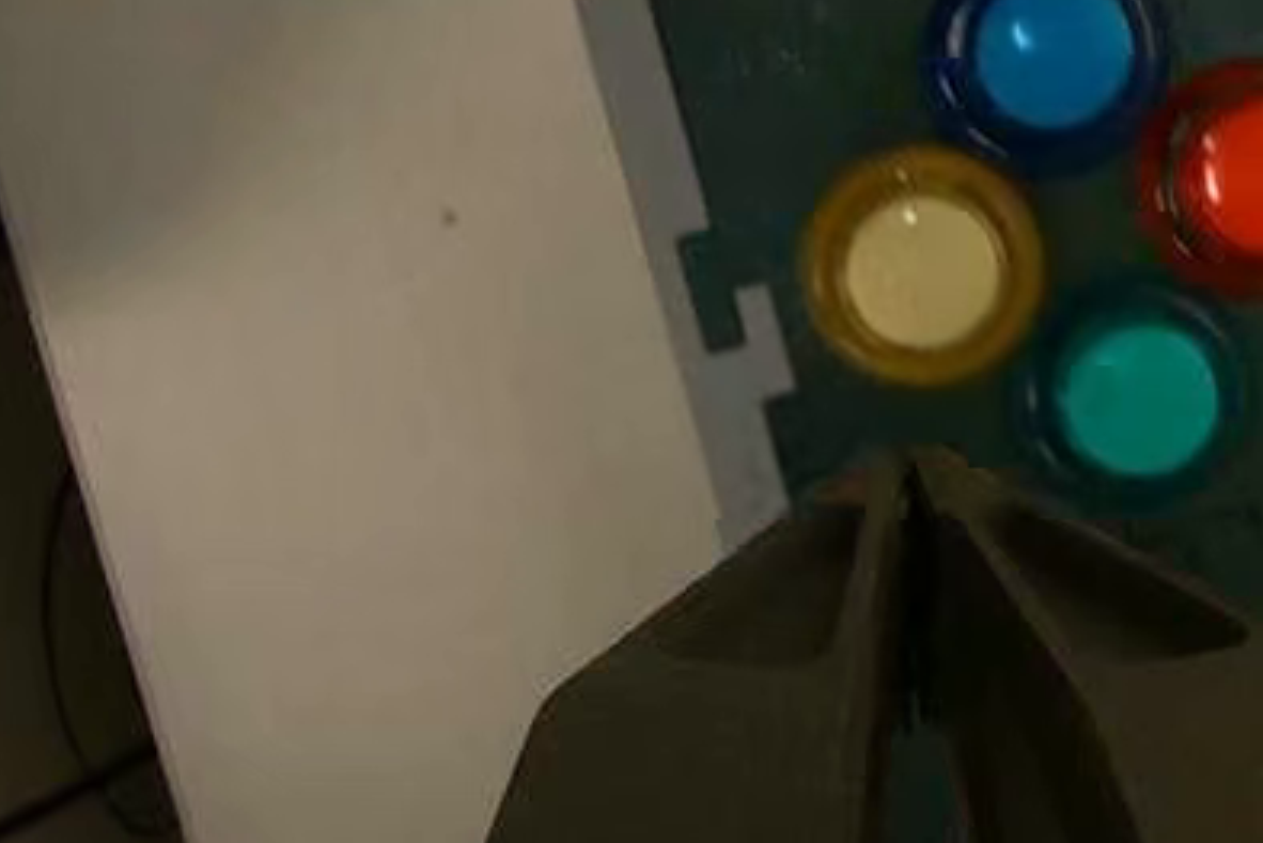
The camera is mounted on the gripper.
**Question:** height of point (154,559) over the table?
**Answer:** 0.0 centimeters.

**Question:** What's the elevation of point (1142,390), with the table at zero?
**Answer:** 9.4 centimeters.

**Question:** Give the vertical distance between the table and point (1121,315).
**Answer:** 9.3 centimeters.

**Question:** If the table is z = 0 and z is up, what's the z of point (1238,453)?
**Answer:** 8.6 centimeters.

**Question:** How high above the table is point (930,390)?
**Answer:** 8.7 centimeters.

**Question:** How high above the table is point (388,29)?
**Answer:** 0.0 centimeters.

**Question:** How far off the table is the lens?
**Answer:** 27.4 centimeters.

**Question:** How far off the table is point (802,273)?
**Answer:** 8.8 centimeters.

